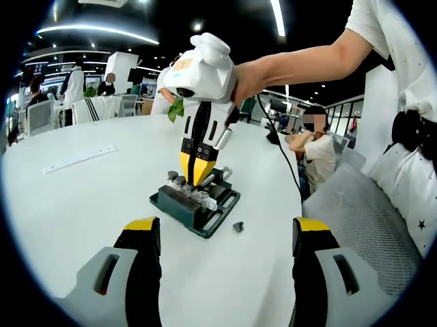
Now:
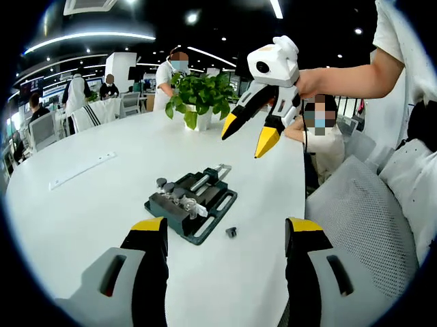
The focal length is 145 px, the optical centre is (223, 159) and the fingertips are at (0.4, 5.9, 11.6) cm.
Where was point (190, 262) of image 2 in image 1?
[199, 254]
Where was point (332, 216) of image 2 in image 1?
[329, 216]
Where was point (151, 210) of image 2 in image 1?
[157, 203]
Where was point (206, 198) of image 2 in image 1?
[214, 194]
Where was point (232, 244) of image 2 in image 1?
[239, 238]
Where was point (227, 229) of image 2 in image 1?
[234, 224]
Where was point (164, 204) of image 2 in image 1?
[175, 195]
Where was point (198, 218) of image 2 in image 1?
[207, 212]
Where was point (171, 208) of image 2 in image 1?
[182, 200]
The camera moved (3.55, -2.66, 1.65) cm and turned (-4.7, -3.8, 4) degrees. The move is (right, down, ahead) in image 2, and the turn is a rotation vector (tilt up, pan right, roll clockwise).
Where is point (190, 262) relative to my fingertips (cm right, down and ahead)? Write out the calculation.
Match in image 1: (199, 254)
Lens distortion: too large to triangulate
Depth by eye ≈ 16.6 cm
Right of the camera ≈ -4.7 cm
Down from the camera ≈ 15.0 cm
From the fingertips = (right, down, depth) - fingertips = (-4.7, 15.0, 16.6) - (0.4, 5.9, 11.6) = (-5.1, 9.1, 5.0) cm
Between the fingers? no
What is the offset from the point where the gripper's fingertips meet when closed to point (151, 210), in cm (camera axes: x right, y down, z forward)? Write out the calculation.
Match in image 1: (157, 203)
Lens distortion: too large to triangulate
Depth by eye ≈ 22.9 cm
Right of the camera ≈ -13.2 cm
Down from the camera ≈ 9.5 cm
From the fingertips = (right, down, depth) - fingertips = (-13.2, 9.5, 22.9) - (0.4, 5.9, 11.6) = (-13.6, 3.6, 11.3) cm
Between the fingers? no
